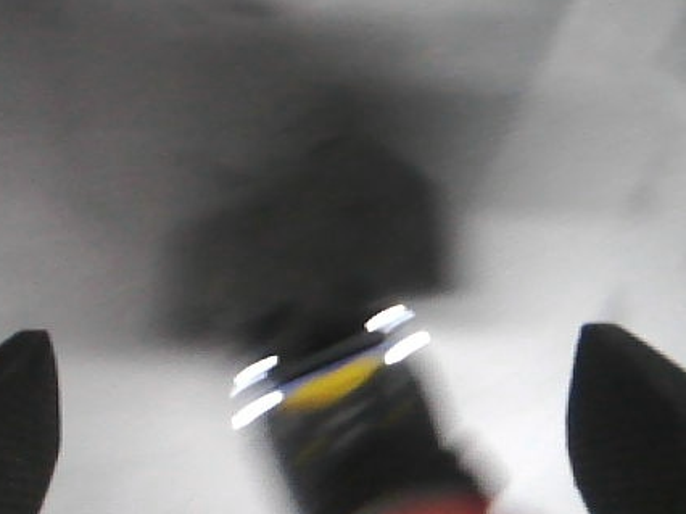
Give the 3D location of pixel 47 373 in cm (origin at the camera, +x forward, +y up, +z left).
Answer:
(11.5, -1.7, 4.2)

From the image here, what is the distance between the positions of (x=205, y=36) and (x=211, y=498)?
9.1 centimetres

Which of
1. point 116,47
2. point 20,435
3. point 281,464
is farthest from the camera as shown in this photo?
point 281,464

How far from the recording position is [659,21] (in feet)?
0.526

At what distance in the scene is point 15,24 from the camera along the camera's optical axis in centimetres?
14.0

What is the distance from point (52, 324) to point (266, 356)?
4.1 cm

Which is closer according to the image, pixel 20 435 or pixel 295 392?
pixel 20 435

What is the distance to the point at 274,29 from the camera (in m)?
0.148

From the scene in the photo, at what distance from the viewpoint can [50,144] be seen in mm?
145

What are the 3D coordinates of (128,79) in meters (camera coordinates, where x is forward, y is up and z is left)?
(0.145, 0.033, 0.040)

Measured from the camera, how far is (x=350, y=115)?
15.3 cm

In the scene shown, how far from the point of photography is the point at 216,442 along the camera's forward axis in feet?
0.529

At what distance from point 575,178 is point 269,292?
0.218ft

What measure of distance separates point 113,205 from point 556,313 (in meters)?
0.092

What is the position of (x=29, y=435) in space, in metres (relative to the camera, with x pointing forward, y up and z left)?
(0.108, -0.024, 0.042)

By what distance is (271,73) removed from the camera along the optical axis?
14.9 cm

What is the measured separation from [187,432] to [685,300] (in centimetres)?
10.7

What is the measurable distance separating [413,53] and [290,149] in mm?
30

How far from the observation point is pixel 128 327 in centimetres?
15.4

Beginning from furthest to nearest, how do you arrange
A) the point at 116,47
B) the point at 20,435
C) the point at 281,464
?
the point at 281,464 > the point at 116,47 > the point at 20,435

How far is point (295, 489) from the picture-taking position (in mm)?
162

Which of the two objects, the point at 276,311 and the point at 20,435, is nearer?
the point at 20,435
